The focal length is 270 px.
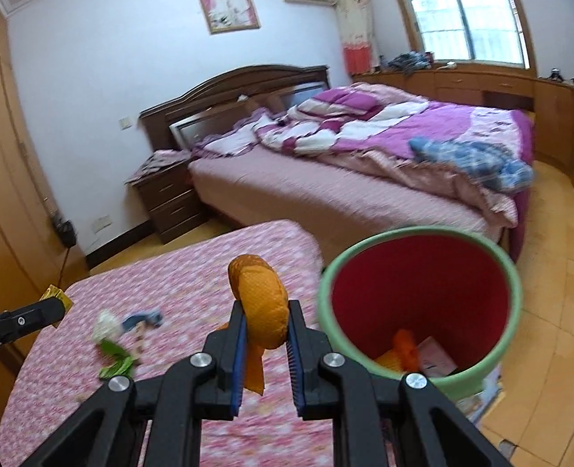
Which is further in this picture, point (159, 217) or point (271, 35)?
point (271, 35)

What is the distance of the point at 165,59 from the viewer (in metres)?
1.771

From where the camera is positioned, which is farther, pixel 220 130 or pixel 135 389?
pixel 220 130

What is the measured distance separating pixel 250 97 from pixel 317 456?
2581mm

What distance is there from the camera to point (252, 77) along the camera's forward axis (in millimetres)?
2259

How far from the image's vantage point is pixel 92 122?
1.573 m

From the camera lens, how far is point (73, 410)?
0.217 meters

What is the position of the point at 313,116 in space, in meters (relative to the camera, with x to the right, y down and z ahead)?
(0.187, -0.786, 1.723)

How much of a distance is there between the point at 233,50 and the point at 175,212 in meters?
1.617

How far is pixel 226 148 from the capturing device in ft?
6.155

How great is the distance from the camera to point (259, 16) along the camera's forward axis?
6.961 feet

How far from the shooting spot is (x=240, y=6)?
1964 mm

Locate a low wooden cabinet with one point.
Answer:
(552, 109)

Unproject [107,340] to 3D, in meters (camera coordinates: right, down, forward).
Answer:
(-0.240, 0.145, 0.288)

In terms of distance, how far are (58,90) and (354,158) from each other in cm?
216.7

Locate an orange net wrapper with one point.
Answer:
(262, 313)

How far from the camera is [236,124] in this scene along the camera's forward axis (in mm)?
2166

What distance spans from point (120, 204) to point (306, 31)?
2680 millimetres

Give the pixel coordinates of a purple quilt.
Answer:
(375, 140)

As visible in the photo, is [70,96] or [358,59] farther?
[358,59]
